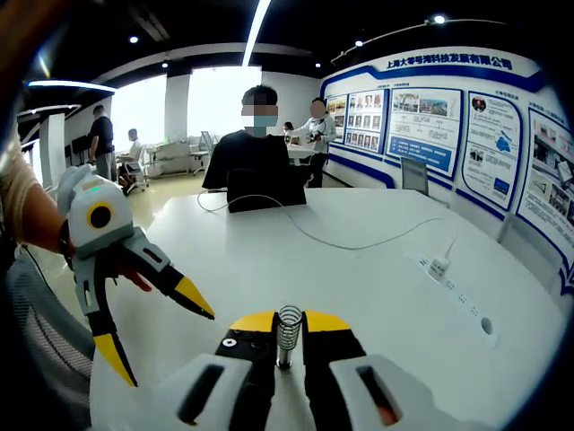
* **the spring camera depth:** 0.4 feet
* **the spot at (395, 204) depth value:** 2.1 feet
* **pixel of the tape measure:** tape measure not visible
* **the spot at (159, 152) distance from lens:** 11.1 feet
